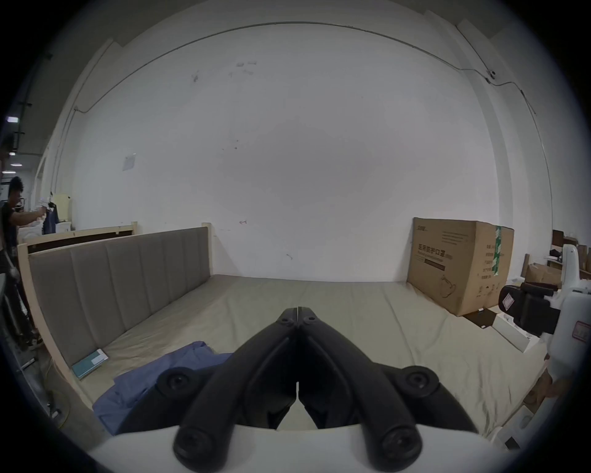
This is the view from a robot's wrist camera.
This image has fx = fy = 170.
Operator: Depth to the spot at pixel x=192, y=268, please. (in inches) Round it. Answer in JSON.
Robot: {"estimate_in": 37}
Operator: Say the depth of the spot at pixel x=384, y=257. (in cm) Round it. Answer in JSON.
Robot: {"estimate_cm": 117}
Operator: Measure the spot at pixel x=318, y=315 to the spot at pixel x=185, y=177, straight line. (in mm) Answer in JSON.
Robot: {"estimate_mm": 1349}
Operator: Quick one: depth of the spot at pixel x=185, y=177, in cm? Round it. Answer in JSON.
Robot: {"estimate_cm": 116}
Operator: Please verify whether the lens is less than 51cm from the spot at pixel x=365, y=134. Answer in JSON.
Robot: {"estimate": false}
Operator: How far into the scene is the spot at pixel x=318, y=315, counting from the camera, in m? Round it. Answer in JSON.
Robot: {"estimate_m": 0.74}
